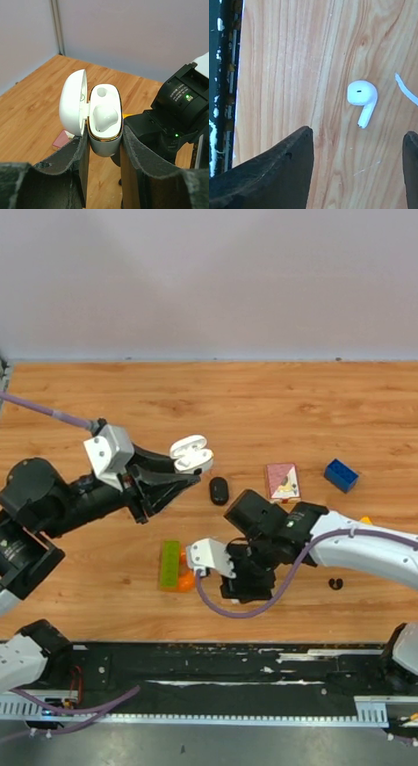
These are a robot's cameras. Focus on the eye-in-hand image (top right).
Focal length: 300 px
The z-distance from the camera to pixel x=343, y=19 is eighteen centimetres.
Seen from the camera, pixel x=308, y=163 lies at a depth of fourteen centimetres.
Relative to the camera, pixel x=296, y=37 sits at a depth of nineteen centimetres.
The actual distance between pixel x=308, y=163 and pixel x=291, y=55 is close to eight centimetres.
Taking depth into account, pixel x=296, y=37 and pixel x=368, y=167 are ten centimetres apart.
